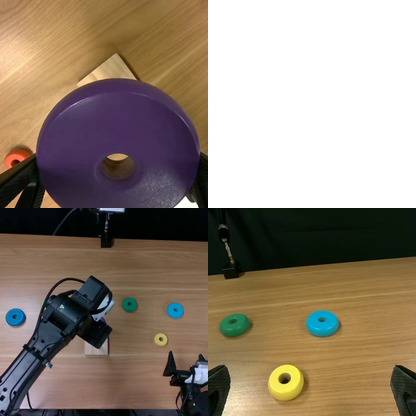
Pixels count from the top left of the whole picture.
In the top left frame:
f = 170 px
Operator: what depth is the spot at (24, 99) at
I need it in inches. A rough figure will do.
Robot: Approximately 12 inches.
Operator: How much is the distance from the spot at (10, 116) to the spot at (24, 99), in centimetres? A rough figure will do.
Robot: About 4 centimetres, straight-line.
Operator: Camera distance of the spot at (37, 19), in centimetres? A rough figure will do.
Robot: The depth is 28 centimetres.
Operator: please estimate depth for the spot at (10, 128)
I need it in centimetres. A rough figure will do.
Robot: Somewhere near 31 centimetres.
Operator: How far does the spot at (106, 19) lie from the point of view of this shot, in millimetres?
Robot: About 278 millimetres.
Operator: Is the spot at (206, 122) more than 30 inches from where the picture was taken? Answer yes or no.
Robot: no
